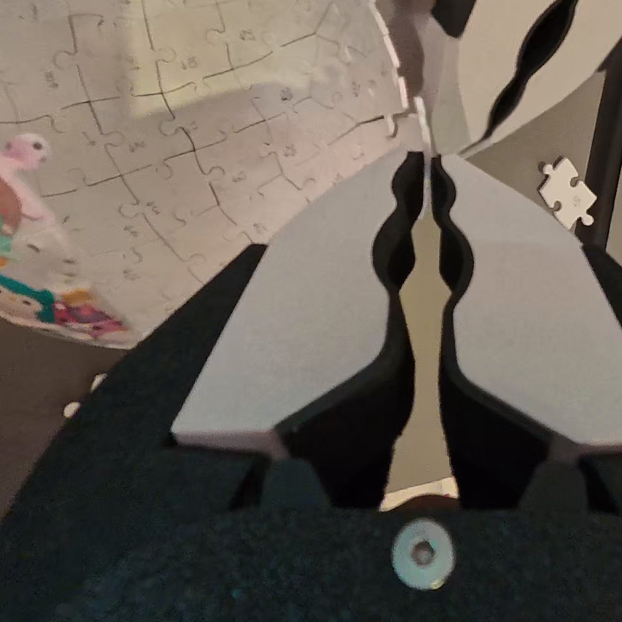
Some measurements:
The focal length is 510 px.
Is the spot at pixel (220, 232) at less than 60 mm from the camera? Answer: nope
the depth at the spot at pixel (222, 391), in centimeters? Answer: 7.7 cm
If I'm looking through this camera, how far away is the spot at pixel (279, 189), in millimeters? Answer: 150 mm
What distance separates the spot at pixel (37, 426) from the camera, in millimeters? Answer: 242 mm
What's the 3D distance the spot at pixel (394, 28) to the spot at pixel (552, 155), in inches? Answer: 4.1 in
